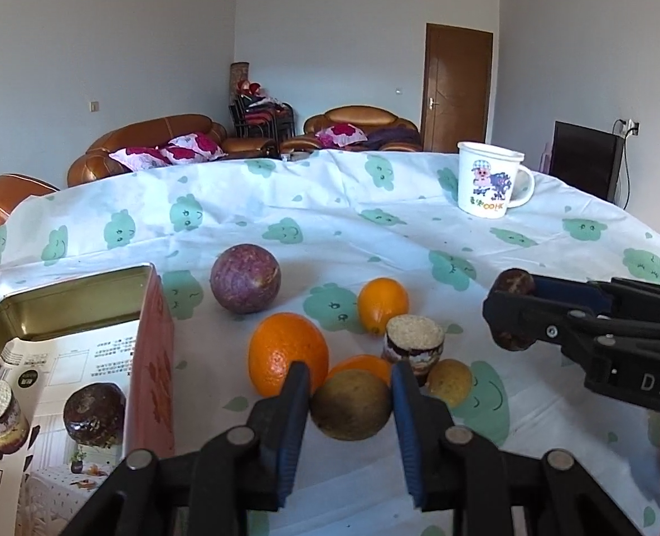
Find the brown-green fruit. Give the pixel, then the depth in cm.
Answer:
[351,405], 10.5 cm

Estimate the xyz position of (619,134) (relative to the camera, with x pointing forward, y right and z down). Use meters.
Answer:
(1.177, 1.470, -0.726)

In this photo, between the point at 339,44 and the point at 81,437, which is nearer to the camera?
the point at 81,437

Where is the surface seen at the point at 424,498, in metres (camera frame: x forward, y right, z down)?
(0.061, 0.020, 0.051)

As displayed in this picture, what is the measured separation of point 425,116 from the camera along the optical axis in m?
3.973

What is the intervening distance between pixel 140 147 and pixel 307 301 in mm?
2640

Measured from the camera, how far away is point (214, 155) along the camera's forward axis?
2.936 metres

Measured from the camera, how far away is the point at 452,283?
0.897 ft

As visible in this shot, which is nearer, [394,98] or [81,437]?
[81,437]

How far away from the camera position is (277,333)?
0.524 feet

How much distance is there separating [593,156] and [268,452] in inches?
76.77

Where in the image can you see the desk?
(555, 261)

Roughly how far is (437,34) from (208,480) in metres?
4.765

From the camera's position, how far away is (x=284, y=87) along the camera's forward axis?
13.543ft

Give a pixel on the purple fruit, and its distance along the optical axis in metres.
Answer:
[246,279], 0.220 metres

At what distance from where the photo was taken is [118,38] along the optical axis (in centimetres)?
210.3

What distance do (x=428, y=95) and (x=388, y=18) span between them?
118.6 cm

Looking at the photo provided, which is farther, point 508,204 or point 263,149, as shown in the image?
point 263,149

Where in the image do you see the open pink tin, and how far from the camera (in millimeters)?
(155,349), 161 millimeters

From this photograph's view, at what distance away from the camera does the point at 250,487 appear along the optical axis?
0.063m

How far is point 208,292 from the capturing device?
0.265m
